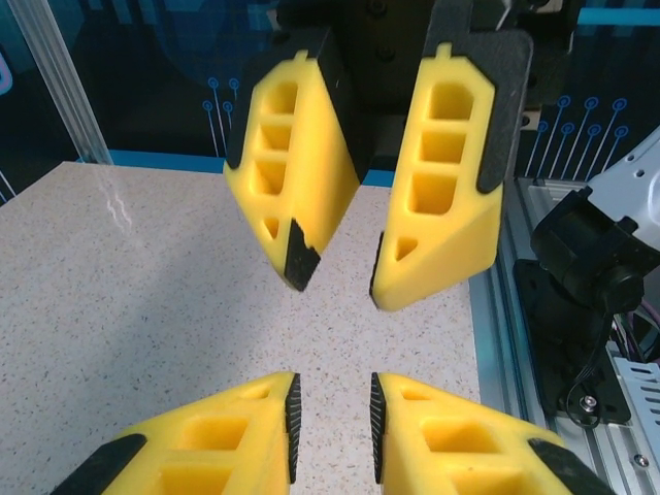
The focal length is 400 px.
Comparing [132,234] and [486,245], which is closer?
[486,245]

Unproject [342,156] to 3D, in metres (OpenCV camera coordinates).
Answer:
(0.004, -0.031, 0.138)

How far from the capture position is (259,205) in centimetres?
11.1

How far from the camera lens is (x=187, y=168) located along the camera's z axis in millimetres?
720

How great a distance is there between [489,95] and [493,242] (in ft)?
0.117

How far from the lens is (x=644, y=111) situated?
1.822ft

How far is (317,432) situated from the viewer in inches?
13.57

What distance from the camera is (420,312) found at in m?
0.442

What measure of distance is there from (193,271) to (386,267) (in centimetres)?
44.6

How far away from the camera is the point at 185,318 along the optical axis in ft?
1.460

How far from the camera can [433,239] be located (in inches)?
3.63

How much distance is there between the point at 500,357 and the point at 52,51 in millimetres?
799

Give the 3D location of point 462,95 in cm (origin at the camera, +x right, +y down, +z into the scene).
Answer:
(3.2, -3.7, 9.7)

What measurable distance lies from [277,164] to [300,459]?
0.293 metres

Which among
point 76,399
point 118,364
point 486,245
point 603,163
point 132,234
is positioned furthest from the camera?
point 603,163

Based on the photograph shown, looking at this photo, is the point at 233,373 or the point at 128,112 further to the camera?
the point at 128,112

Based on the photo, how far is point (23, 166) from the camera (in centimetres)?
65.2

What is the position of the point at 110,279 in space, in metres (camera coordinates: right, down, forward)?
(-0.271, 0.041, 0.493)

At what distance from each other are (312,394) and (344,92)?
30.4 centimetres

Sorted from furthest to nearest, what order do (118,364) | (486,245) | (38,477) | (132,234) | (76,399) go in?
(132,234) > (118,364) > (76,399) > (38,477) > (486,245)

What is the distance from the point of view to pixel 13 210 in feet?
2.005

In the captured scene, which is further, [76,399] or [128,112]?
[128,112]

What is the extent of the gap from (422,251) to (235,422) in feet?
0.175
